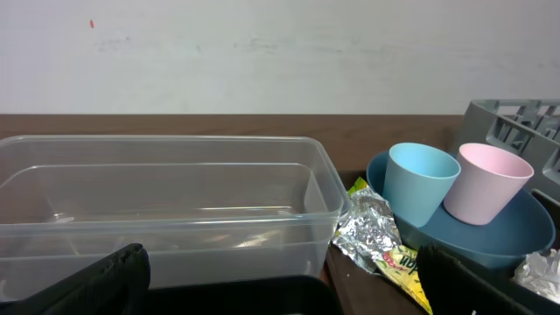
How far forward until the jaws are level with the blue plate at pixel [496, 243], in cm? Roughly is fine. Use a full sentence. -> In the gripper's forward direction, the gap from the tips to the blue plate at pixel [496, 243] measures 18 centimeters.
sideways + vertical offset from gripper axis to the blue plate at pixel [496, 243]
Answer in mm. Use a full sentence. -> The gripper should go 249 millimeters to the right and 160 millimeters down.
